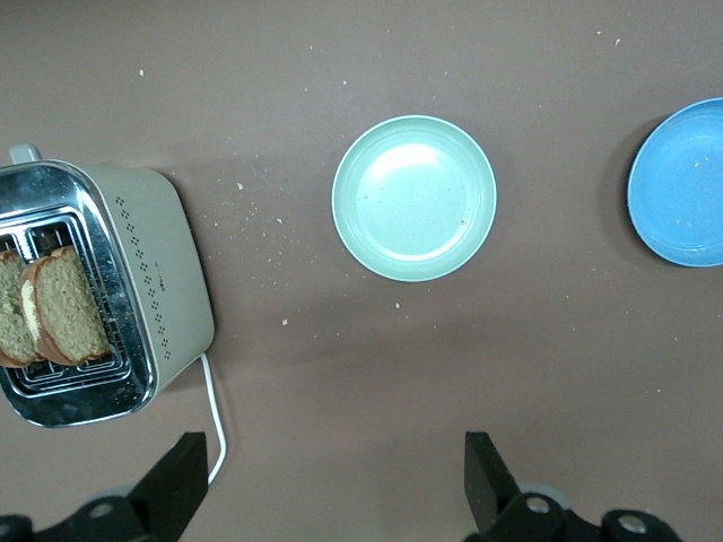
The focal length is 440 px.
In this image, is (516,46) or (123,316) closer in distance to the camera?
(123,316)

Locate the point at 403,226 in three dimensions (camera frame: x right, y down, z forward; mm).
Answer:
(49, -62, 552)

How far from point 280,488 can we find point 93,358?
13.76 inches

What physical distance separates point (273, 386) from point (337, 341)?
111 millimetres

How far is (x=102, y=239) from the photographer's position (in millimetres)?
387

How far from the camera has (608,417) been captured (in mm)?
601

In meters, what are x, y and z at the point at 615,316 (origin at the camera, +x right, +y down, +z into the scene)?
(0.329, 0.054, 0.573)

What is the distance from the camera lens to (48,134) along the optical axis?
21.40 inches

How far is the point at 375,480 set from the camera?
629mm

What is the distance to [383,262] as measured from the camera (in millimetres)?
555

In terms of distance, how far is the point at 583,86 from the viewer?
1.701 ft

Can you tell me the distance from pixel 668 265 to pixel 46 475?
36.01 inches

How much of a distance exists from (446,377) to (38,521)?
2.120ft

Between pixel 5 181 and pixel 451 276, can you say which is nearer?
pixel 5 181

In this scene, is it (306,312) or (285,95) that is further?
(306,312)

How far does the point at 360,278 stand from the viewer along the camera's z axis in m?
0.57

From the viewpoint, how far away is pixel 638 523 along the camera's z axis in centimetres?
9.4

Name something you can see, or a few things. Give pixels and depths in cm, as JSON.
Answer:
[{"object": "beige toaster", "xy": [158, 282], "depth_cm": 44.7}, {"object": "mint-green plate", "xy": [415, 198], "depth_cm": 54.5}]
